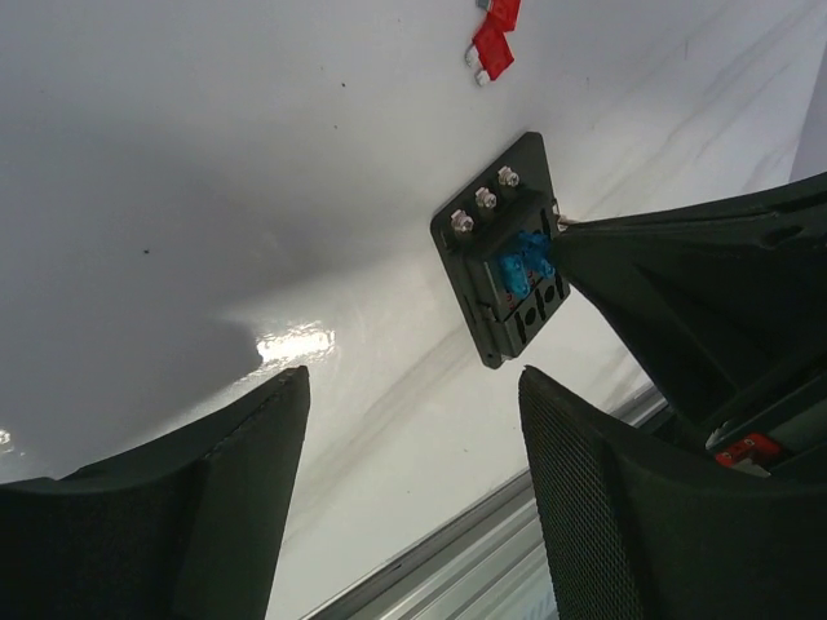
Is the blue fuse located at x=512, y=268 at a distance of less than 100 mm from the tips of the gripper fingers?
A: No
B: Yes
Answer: B
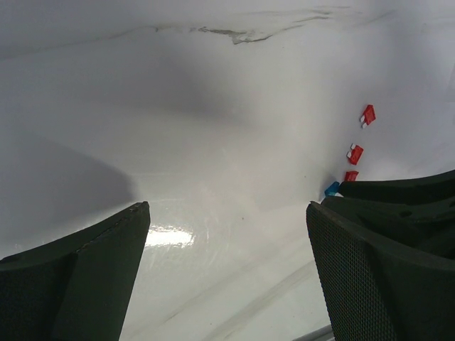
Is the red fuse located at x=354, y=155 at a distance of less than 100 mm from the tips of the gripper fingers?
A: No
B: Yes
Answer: A
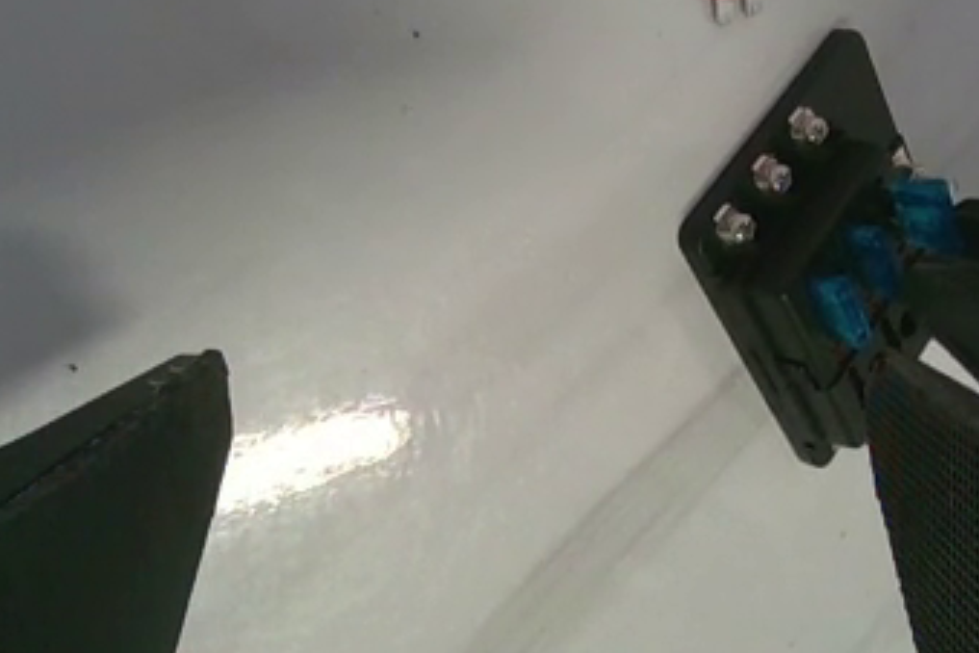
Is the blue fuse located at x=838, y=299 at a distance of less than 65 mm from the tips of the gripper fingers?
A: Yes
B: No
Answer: B
